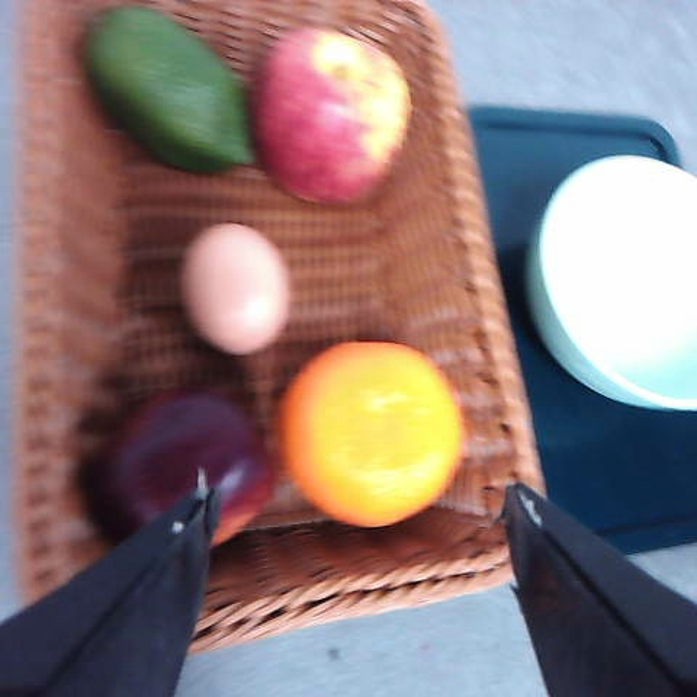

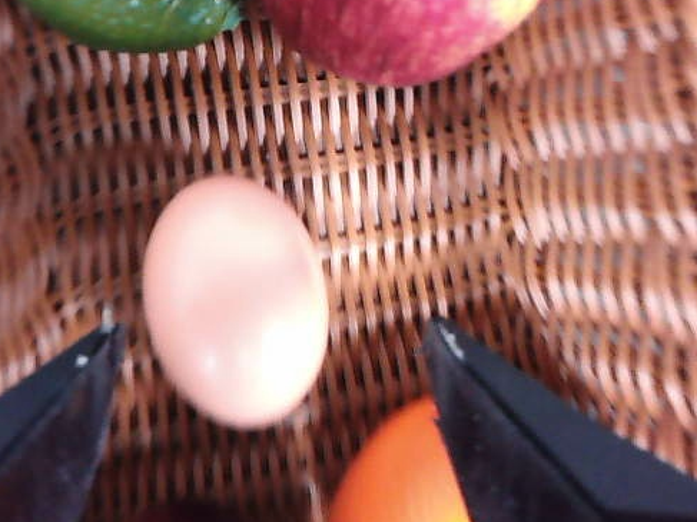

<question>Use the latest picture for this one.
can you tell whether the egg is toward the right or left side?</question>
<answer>Left</answer>
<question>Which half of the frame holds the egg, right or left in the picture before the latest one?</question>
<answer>Left</answer>
